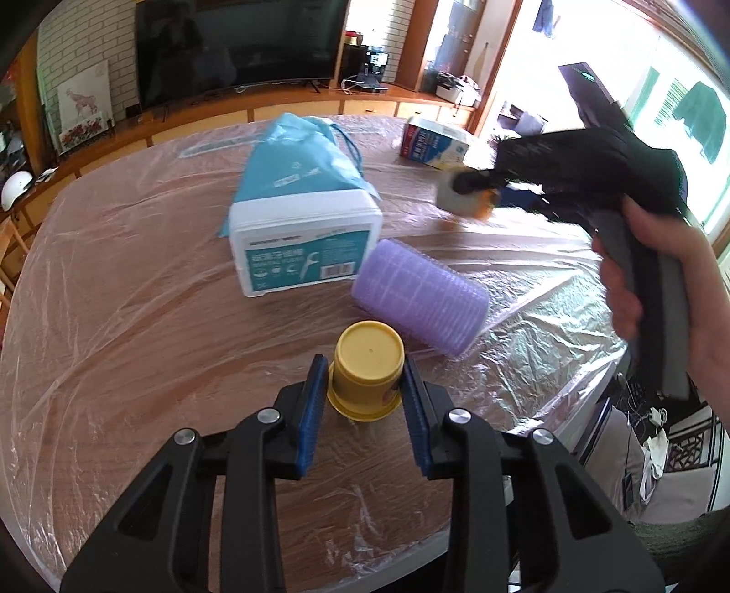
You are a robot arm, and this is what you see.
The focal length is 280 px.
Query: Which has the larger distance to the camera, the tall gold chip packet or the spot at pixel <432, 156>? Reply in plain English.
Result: No tall gold chip packet in view, so I can't say.
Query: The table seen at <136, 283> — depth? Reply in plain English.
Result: It's 14.3 centimeters away.
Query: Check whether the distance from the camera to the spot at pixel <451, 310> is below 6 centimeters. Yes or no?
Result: No
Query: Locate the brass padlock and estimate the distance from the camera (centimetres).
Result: I don't see the brass padlock anywhere in the frame.
